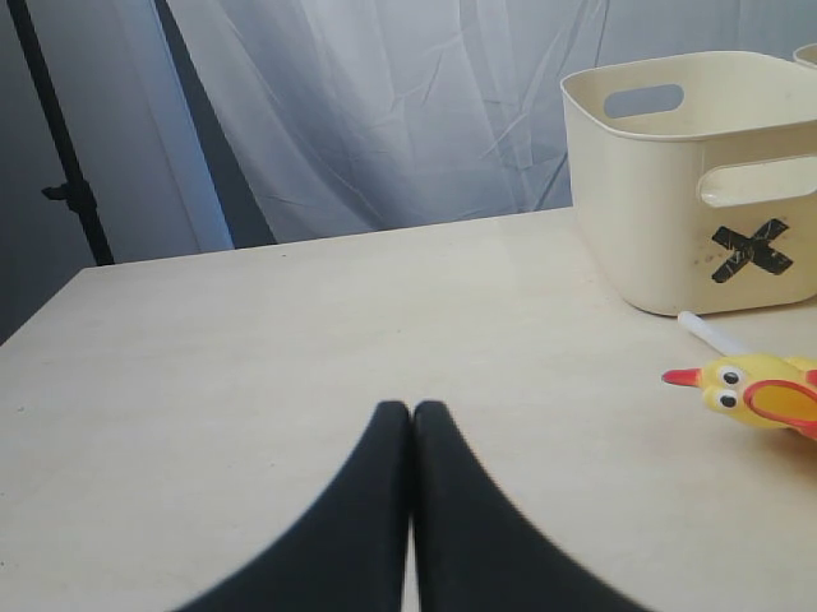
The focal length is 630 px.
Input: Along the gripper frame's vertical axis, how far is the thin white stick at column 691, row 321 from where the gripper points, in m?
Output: Shift 0.118 meters down.
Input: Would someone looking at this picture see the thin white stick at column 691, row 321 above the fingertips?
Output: Yes.
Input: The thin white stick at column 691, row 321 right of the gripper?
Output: yes
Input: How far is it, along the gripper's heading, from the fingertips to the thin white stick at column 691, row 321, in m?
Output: The thin white stick at column 691, row 321: 0.316 meters.
